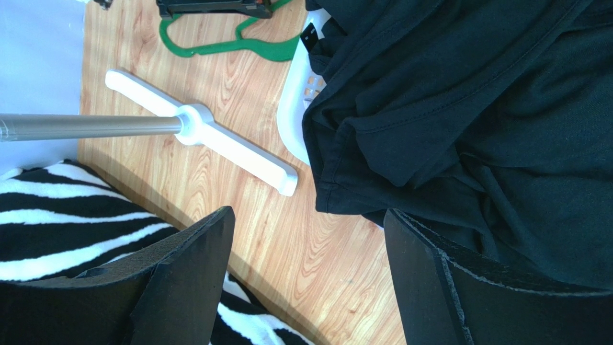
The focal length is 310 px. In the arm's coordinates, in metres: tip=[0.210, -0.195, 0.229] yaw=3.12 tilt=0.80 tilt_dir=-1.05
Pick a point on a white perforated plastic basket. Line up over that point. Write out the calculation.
White perforated plastic basket: at (305, 84)
Spot straight below the gripper: (362, 181)
Gap right in the picture: about -0.064 m
Gap up in the picture: about 0.070 m
Picture right, in the arm's axes = (cos(yaw), sin(yaw)) = (cos(3.12), sin(3.12)) = (-1.000, 0.022)
Picture up, in the arm's axes = (-sin(yaw), cos(yaw)) = (-0.022, -1.000)
Move = gap right * picture right + gap up * picture up = -0.064 * (-1.000, 0.022) + 0.070 * (-0.022, -1.000) = (0.062, -0.071) m
New position = tip + move = (0.210, -0.195) + (0.062, -0.071) = (0.272, -0.266) m
Length of the move = sqrt(0.062^2 + (-0.071)^2) = 0.094 m
Lined up before moving (within 0.02 m)? 0.094 >= 0.02, so no
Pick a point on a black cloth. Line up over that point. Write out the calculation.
Black cloth: at (458, 122)
Spot straight below the gripper: (362, 181)
Gap right in the picture: about 0.057 m
Gap up in the picture: about 0.043 m
Picture right, in the arm's axes = (cos(yaw), sin(yaw)) = (cos(3.12), sin(3.12)) = (-1.000, 0.022)
Picture up, in the arm's axes = (-sin(yaw), cos(yaw)) = (-0.022, -1.000)
Move = gap right * picture right + gap up * picture up = 0.057 * (-1.000, 0.022) + 0.043 * (-0.022, -1.000) = (-0.058, -0.042) m
New position = tip + move = (0.210, -0.195) + (-0.058, -0.042) = (0.152, -0.237) m
Length of the move = sqrt((-0.058)^2 + (-0.042)^2) = 0.072 m
Lined up before moving (within 0.02 m)? 0.072 >= 0.02, so no
